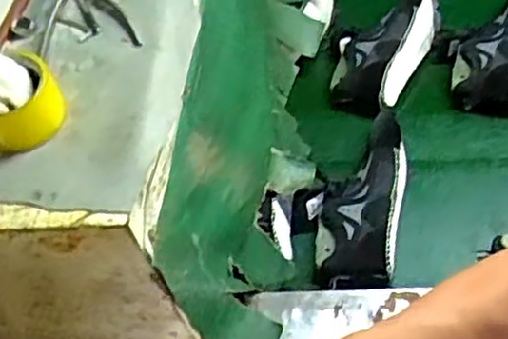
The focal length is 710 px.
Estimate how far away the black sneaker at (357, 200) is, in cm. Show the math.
Edges: (381, 110), (354, 289)
True size across the line of sight ≈ 27.9 cm
Size in the image = sqrt((381 - 354)^2 + (289 - 110)^2) = 181 px
Distance from the camera = focal length * true size / size in the image = 710 * 27.9 / 181 = 109.4 cm
